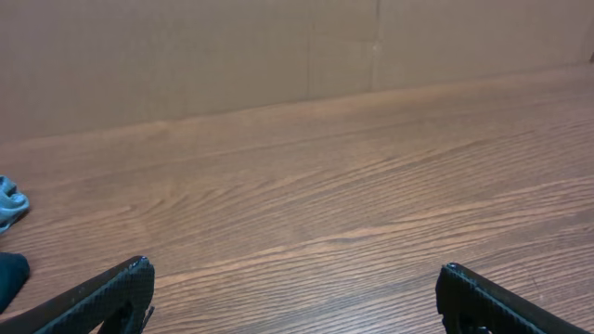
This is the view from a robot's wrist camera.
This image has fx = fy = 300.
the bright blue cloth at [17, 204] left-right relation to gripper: left
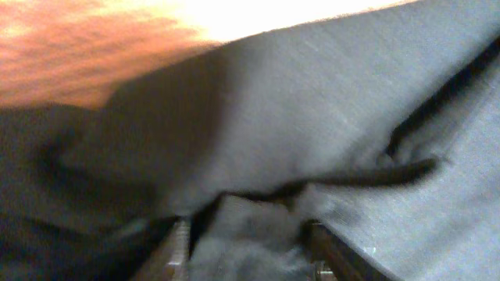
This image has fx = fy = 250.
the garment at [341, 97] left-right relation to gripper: right
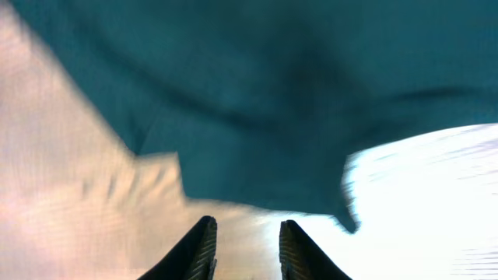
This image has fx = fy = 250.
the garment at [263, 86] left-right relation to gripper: right
